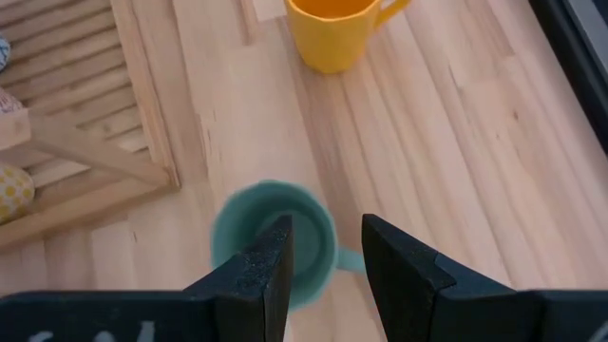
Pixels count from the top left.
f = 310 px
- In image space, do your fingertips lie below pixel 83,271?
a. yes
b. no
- b
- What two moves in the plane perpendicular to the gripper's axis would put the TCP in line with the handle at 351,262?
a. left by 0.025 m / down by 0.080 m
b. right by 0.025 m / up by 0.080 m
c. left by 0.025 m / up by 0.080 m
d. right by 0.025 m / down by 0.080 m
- d
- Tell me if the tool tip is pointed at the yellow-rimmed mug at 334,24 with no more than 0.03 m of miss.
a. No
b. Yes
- a
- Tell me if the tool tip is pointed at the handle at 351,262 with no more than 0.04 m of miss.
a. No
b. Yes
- a
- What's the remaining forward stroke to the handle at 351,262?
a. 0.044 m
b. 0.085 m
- b
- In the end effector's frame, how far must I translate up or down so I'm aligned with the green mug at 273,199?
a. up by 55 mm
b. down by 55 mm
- b
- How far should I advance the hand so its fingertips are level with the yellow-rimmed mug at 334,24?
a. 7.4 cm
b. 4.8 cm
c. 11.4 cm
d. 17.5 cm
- d
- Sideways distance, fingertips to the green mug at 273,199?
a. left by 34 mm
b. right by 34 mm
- a
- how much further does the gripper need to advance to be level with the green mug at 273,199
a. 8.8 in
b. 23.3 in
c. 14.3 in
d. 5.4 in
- d
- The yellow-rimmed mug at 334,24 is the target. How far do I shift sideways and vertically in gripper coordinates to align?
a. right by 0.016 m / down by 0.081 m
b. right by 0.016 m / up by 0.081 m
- b
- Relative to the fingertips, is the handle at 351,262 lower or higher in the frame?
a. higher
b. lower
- b
